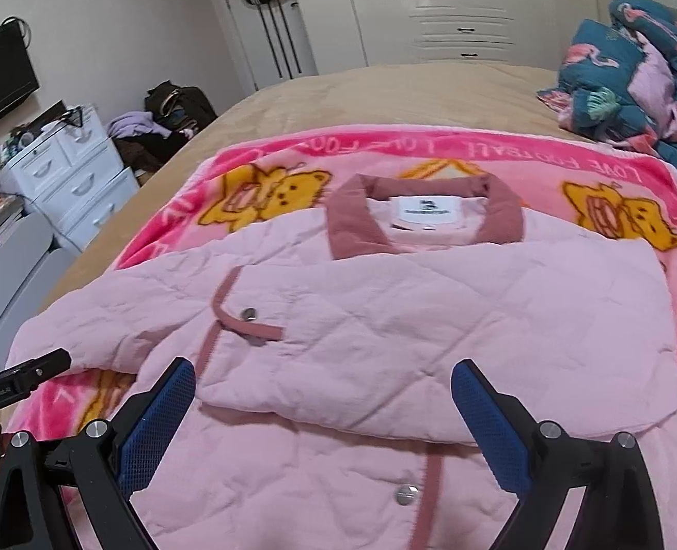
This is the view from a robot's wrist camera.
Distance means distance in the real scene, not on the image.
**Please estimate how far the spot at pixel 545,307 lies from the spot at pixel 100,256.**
It comes to 0.750 m.

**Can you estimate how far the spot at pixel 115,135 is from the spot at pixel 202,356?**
Roughly 1.666 m in a straight line.

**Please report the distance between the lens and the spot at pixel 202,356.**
The depth is 0.248 m.

